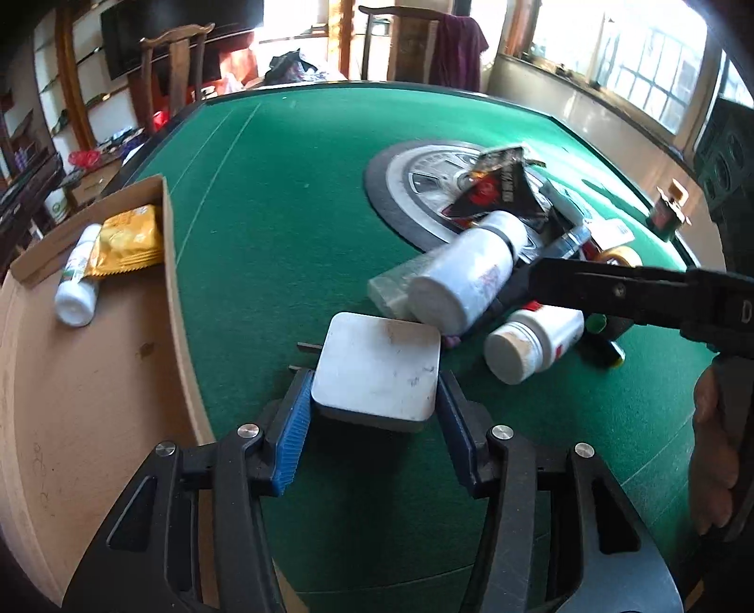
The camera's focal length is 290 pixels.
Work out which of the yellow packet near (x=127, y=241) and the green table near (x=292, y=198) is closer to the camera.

the yellow packet

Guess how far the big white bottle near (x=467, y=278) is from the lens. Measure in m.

Maybe 0.123 m.

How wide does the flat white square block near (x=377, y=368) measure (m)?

Probably around 0.048 m.

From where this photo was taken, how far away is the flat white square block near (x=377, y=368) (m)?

Roughly 0.113 m.

